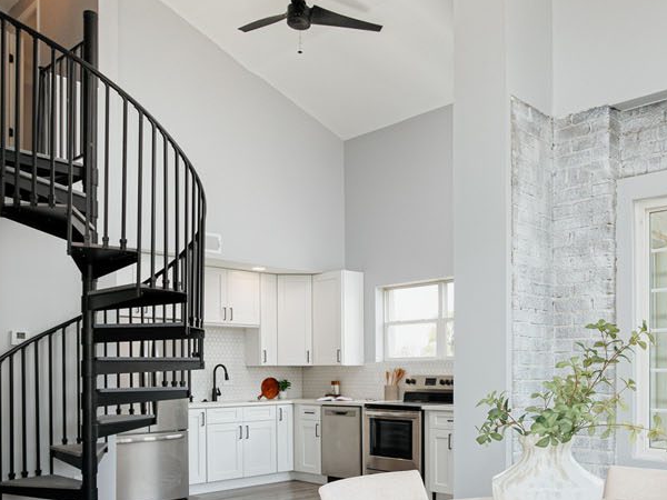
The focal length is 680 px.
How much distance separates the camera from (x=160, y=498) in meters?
5.93

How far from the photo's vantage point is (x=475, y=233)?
3625 millimetres

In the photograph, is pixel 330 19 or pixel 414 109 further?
pixel 414 109

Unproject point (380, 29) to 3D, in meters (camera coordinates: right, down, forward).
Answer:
(0.41, -1.59, 5.44)

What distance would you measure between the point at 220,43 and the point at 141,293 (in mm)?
3463

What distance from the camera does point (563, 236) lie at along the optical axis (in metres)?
3.73

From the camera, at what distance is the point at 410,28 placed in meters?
6.16

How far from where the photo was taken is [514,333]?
3413 mm

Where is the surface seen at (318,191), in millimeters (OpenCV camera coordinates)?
(-93, -584, 7828)

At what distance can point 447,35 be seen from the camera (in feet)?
19.7

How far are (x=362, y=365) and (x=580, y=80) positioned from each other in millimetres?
4318

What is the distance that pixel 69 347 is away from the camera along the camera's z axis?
550 cm

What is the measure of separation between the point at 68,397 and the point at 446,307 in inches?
135

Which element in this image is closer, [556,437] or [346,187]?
[556,437]

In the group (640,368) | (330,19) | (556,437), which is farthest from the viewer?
(330,19)

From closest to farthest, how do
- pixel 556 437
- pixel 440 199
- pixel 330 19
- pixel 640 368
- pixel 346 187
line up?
pixel 556 437 → pixel 640 368 → pixel 330 19 → pixel 440 199 → pixel 346 187

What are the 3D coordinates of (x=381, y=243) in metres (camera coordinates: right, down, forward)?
(0.57, -0.03, 7.37)

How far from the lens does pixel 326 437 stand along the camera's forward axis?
686cm

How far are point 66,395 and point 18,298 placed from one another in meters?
0.78

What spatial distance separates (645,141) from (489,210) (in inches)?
35.8

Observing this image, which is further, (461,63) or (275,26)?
(275,26)

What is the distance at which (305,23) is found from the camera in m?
5.53

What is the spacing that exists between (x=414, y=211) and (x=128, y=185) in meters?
2.65
